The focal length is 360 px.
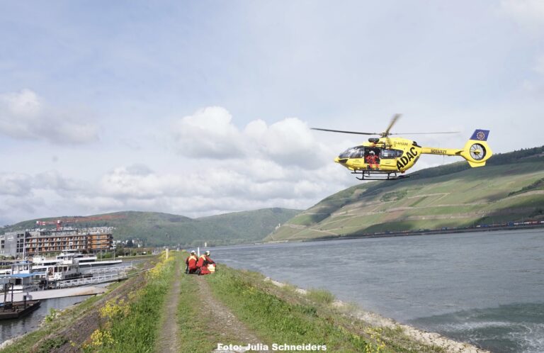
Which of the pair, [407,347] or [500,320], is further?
[500,320]

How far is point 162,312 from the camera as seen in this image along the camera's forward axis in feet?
65.7

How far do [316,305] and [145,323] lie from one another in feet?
63.2

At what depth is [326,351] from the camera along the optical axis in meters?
13.6

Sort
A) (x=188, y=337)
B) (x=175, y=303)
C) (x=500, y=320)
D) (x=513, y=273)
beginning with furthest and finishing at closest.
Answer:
(x=513, y=273) > (x=500, y=320) > (x=175, y=303) > (x=188, y=337)

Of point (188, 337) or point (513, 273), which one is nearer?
point (188, 337)

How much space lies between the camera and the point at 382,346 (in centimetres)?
1606

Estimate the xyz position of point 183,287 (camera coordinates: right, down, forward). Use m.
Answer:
(-6.84, 8.60, 28.05)

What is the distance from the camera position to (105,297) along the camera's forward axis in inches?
1654

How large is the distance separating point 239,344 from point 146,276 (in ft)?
107

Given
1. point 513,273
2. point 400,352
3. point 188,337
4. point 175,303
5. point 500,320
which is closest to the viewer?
point 188,337

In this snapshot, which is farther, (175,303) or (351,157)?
(351,157)

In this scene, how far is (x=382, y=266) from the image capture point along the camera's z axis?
238 ft

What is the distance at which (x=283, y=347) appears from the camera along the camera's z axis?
1373 centimetres

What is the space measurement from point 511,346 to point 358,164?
16.8 metres

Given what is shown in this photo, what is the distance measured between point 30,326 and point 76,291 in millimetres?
21284

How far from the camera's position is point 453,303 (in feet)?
120

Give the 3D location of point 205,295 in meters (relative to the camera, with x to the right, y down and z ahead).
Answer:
(-4.56, 8.08, 24.61)

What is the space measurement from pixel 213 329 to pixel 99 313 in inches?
455

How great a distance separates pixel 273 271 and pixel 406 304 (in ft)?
146

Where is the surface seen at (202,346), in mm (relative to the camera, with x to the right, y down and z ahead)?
(-2663, 6502, 13797)

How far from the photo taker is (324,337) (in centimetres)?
1576

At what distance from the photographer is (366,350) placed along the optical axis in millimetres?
14711
